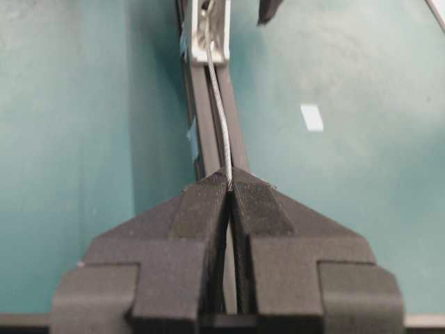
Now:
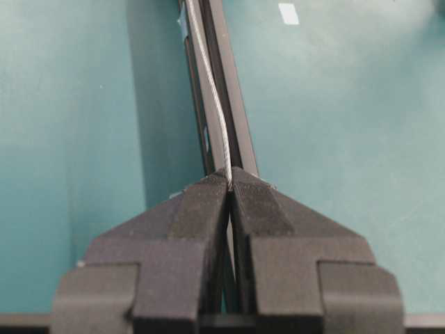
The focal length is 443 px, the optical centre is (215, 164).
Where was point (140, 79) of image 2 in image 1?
[141, 202]
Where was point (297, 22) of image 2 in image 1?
[321, 128]
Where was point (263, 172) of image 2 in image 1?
hidden
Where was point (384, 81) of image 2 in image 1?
[422, 197]
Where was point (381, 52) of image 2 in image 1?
[416, 162]
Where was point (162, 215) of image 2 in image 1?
on the gripper
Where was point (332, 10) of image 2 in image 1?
[359, 112]
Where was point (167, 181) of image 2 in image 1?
out of view
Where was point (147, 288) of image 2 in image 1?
on the gripper
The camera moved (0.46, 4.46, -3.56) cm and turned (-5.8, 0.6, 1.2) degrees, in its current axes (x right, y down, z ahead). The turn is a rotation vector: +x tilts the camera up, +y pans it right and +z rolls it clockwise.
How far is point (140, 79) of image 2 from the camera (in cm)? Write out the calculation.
In image 1: (141, 202)
Lens distortion: small
Corrected for the turn = (141, 202) rotated by (5.8, -0.6, -1.2) degrees = (137, 159)
Parallax in y = 159 − 79 = 80 px
Pixels from centre = 159 − 164 = -5 px
Depth = (focal length × move down − pixels from centre × move ahead) ÷ parallax = (443 × 4.46 − (-5) × (-3.56)) ÷ 80 = (1975.78 − 17.8) ÷ 80 = 1957.98 ÷ 80 = 24.5 cm
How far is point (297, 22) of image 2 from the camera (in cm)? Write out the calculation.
In image 1: (321, 128)
Lens distortion: small
Corrected for the turn = (321, 128) rotated by (5.8, -0.6, -1.2) degrees = (316, 80)
Parallax in y = 80 − 22 = 58 px
Pixels from centre = 80 − 164 = -84 px
Depth = (focal length × move down − pixels from centre × move ahead) ÷ parallax = (443 × 4.46 − (-84) × (-3.56)) ÷ 58 = (1975.78 − 299.04) ÷ 58 = 1676.74 ÷ 58 = 28.9 cm
